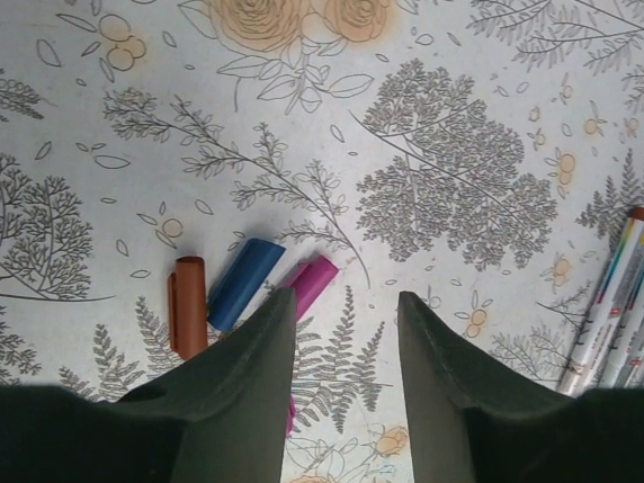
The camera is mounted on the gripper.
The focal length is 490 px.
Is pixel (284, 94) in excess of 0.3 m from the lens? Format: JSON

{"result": false}

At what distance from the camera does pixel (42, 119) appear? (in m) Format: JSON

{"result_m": 0.168}

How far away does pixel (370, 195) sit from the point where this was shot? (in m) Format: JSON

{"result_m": 0.216}

